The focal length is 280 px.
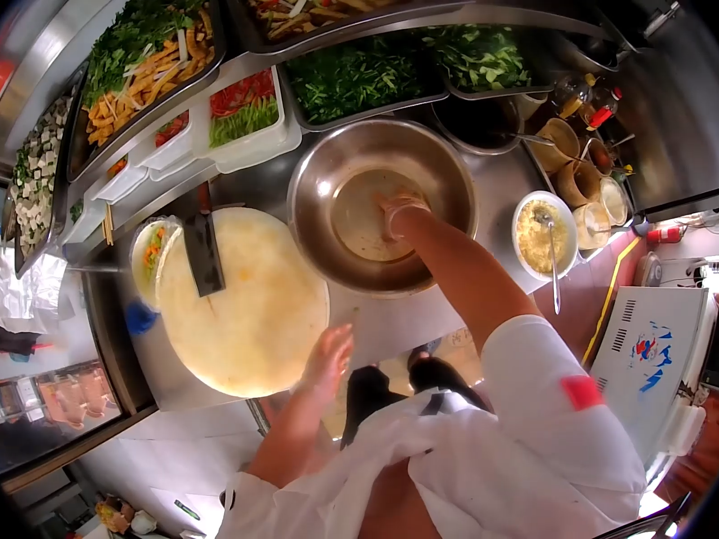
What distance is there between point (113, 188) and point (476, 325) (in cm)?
78.8

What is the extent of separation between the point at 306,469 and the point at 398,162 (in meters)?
0.66

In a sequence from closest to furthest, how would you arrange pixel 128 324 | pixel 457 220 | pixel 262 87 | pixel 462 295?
pixel 462 295, pixel 262 87, pixel 457 220, pixel 128 324

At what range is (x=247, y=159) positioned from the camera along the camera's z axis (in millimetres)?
440

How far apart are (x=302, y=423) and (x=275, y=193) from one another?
61.2 centimetres

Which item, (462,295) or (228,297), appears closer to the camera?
(462,295)

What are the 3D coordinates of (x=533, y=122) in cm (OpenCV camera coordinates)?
(54.6, -44.9, 63.8)

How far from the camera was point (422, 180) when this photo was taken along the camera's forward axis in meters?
0.60

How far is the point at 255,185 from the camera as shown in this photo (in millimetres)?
737

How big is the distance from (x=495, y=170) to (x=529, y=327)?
1.910 feet

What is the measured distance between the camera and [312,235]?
602 millimetres

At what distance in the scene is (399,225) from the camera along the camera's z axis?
1.704ft

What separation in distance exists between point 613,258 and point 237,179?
2.74 metres

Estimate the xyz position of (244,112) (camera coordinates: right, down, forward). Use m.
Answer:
(-0.221, -0.300, 0.435)

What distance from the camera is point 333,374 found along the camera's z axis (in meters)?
0.46

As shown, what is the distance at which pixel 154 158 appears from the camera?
39.4 cm

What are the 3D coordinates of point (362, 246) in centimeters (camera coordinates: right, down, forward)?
(0.6, -5.6, 67.0)

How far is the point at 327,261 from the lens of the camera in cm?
61.1

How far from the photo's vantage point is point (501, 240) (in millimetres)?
708

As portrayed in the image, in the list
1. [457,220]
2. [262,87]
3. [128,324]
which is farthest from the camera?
[128,324]

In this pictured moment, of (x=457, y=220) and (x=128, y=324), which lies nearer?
(x=457, y=220)

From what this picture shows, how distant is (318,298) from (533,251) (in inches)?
21.80
